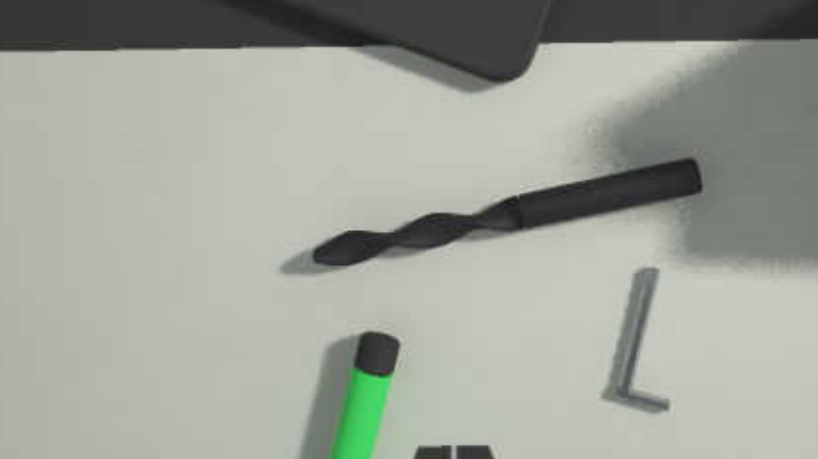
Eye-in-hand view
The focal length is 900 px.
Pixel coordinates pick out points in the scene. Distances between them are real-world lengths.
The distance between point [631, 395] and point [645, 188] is 6 cm.
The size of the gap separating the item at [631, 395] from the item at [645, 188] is 2 cm.
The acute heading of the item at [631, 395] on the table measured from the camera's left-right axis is 77 deg.
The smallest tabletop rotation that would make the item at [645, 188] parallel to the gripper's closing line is 12 deg.
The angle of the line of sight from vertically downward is 15 deg.
